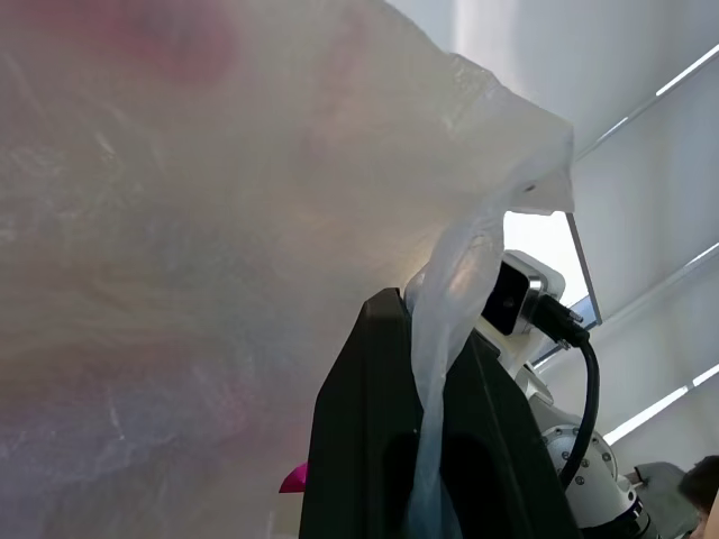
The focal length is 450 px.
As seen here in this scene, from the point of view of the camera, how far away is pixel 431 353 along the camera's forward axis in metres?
0.065

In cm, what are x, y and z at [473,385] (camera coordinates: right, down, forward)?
(1.7, 1.7, 6.5)

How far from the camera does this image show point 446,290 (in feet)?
0.220

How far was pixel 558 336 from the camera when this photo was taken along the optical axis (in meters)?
0.201

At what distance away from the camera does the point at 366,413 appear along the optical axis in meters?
0.062

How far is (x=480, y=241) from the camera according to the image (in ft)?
0.248

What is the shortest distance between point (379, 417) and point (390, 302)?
2.0cm

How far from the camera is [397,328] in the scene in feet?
0.229

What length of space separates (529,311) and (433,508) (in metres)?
0.174

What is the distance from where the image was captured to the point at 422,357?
6.6 centimetres

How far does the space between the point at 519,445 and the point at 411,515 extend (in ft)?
0.058

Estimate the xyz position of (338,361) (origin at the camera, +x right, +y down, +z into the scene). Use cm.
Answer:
(-0.3, 1.5, 7.1)

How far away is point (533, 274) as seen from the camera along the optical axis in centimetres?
22.7

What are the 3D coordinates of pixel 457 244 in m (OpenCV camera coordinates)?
(0.017, -0.005, 0.075)

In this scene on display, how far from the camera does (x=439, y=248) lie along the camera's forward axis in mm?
76

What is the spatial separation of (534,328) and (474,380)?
0.501ft

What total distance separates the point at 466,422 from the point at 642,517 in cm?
27.0
